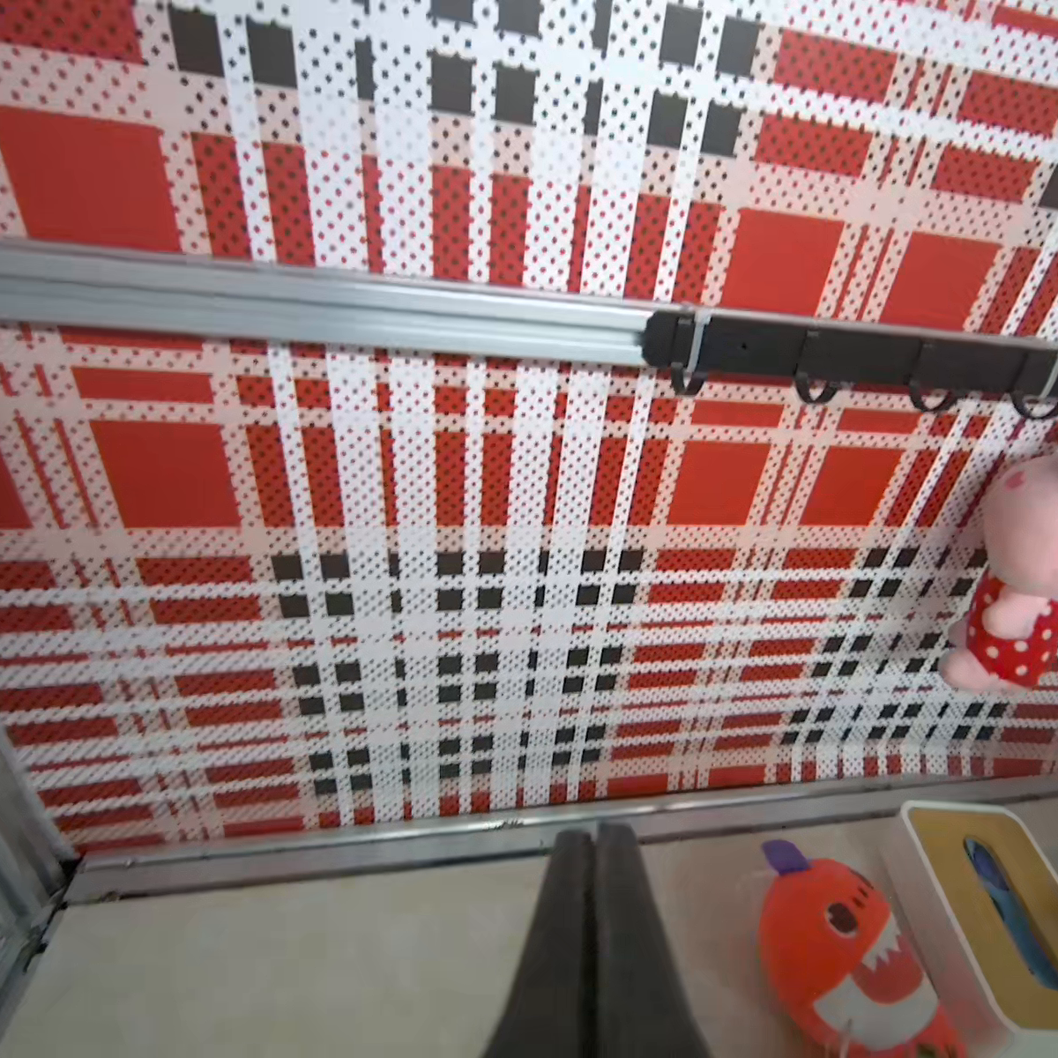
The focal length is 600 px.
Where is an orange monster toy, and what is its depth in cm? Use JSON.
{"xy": [842, 967], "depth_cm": 41.9}
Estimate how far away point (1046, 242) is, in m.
0.390
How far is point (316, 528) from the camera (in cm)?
40.4
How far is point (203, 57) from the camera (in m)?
0.266
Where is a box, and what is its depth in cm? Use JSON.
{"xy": [1048, 1004], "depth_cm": 44.6}
